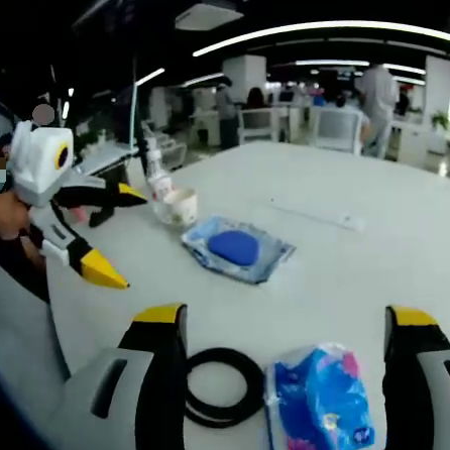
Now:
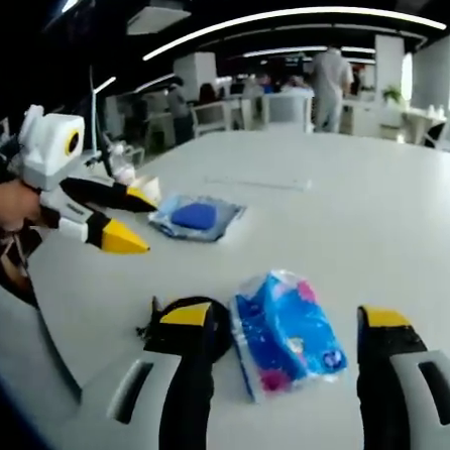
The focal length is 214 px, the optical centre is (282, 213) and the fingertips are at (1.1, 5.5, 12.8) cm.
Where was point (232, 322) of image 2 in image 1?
[266, 388]
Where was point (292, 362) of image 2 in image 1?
[323, 438]
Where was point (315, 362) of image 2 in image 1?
[345, 438]
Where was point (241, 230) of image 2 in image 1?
[287, 274]
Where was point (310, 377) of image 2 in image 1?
out of view
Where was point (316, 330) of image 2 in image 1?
[354, 407]
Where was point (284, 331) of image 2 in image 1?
[322, 408]
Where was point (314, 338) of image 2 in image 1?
[350, 416]
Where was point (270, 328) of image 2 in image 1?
[308, 402]
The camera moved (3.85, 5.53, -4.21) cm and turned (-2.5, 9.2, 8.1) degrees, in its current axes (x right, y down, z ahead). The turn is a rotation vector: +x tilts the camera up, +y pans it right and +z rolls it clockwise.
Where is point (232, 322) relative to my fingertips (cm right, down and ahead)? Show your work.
Same point in image 1: (266, 388)
Lens distortion: too large to triangulate
Depth ~ 21.8 cm
Right of the camera ~ -5.7 cm
Down from the camera ~ 12.5 cm
Offset = (right, down, depth) - fingertips = (-5.7, 12.5, 21.8) - (1.1, 5.5, 12.8) = (-6.8, 7.0, 9.0) cm
Between the fingers? no
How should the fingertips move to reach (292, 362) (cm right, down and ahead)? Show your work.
Same point in image 1: (323, 438)
Lens distortion: too large to triangulate
Depth ~ 15.3 cm
Right of the camera ~ 0.9 cm
Down from the camera ~ 13.0 cm
Offset = (right, down, depth) - fingertips = (0.9, 13.0, 15.3) - (1.1, 5.5, 12.8) = (-0.2, 7.5, 2.5) cm
Between the fingers? no
